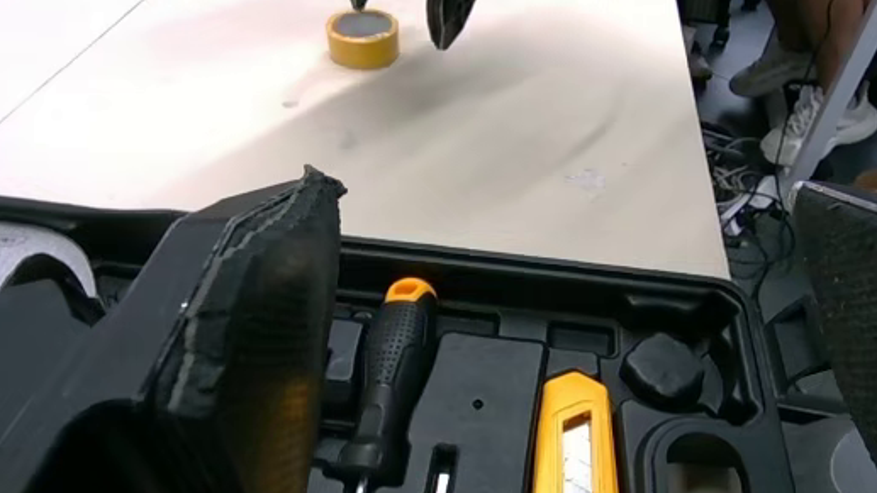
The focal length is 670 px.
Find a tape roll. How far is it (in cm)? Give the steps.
Position in the image: (363, 38)
Endpoints: (328, 39), (397, 39)
Size in pixels = 397 - 328 = 69 px
Real size ≈ 4.5 cm
Depth = focal length × real size / size in pixels = 670 × 4.5 / 69 = 43.7 cm
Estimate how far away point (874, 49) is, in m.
1.138
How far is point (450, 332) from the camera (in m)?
0.247
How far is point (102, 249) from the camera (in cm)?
26.1
